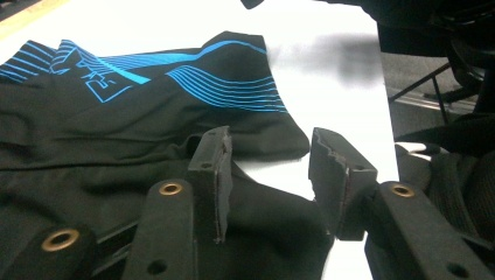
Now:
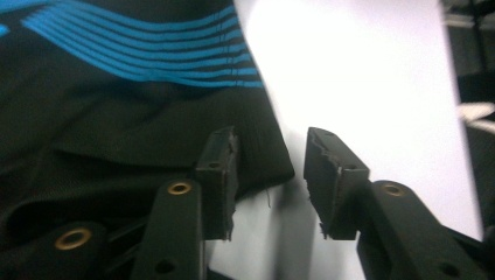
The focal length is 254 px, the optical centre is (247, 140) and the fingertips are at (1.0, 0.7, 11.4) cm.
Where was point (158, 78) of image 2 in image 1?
[232, 106]
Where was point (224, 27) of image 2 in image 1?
[267, 85]
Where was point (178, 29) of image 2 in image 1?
[240, 83]
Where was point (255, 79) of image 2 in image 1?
[285, 110]
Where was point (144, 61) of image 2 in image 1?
[223, 98]
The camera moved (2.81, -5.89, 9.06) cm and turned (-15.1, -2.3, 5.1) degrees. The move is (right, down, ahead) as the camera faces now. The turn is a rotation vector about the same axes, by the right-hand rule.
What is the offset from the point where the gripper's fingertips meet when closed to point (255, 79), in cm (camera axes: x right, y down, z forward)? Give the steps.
Match in image 1: (285, 110)
Lens distortion: small
Corrected for the turn = (285, 110) rotated by (15.1, 2.3, -5.1) degrees = (292, 34)
Disparity in y = 34 - 79 = -45 px
Pixels from centre = 34 - 140 = -106 px
Depth = (focal length * move down - pixels from centre * move ahead) / disparity = (254 * (-5.89) - (-106) * 9.06) / (-45) = (-1496.06 - (-960.36)) / (-45) = -535.7 / (-45) = 11.9 cm
Right of the camera = (x - centre x) * depth / focal length = (255 - 247) * 11.9 / 254 = 0.4 cm
Down from the camera = (y - centre y) * depth / focal length = (79 - 140) * 11.9 / 254 = -2.9 cm
From the fingertips = (right, down, depth) - fingertips = (0.4, -2.9, 11.9) - (1.0, 0.7, 11.4) = (-0.6, -3.6, 0.5) cm
Is that point where the fingertips would close? no
